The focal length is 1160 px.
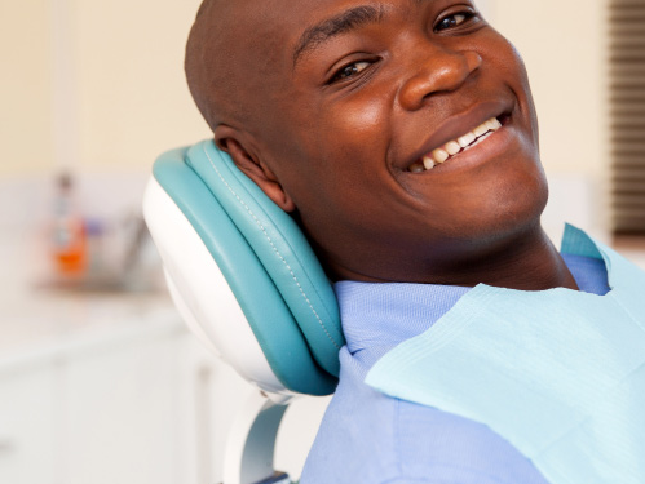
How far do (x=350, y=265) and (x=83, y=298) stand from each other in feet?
4.92

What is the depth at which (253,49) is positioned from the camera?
95 cm

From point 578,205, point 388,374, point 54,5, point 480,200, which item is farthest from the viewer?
point 54,5

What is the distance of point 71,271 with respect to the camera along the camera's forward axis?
2642 mm

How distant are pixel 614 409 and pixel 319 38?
0.37 metres

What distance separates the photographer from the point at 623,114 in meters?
2.30

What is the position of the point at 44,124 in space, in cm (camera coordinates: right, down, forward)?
(-66, -28, 277)

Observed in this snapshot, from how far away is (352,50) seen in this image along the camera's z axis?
92 centimetres

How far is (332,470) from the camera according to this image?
0.75 meters

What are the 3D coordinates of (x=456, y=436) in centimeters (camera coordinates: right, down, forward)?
(8, 12, 72)

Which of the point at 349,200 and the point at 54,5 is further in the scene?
the point at 54,5

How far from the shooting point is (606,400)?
800mm

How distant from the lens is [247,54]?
960 mm

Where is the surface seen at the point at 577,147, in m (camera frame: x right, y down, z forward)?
(0.51, -0.19, 2.30)

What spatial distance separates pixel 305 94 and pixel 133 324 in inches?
50.5

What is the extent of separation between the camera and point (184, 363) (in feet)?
7.43

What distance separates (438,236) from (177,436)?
147 cm

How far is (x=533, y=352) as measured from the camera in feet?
2.71

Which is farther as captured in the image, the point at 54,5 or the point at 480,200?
the point at 54,5

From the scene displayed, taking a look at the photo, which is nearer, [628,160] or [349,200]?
[349,200]

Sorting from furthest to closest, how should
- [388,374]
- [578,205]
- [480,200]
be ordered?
[578,205], [480,200], [388,374]

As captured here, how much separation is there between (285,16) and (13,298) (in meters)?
1.64

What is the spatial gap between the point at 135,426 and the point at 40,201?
78cm
